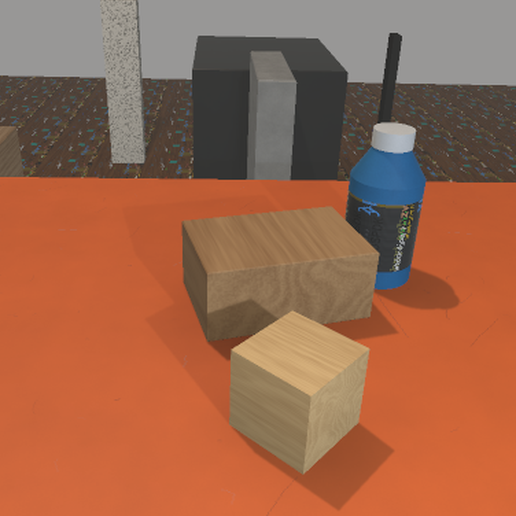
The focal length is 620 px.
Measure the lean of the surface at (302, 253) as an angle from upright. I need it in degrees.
90 deg

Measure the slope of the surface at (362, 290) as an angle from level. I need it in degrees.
90 deg

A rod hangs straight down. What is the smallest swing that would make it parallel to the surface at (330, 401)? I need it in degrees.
0 deg

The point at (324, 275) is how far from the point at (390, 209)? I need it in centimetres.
8 centimetres

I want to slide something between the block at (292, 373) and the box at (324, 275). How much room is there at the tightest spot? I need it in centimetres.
5 centimetres

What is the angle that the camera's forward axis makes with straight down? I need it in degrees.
62 deg

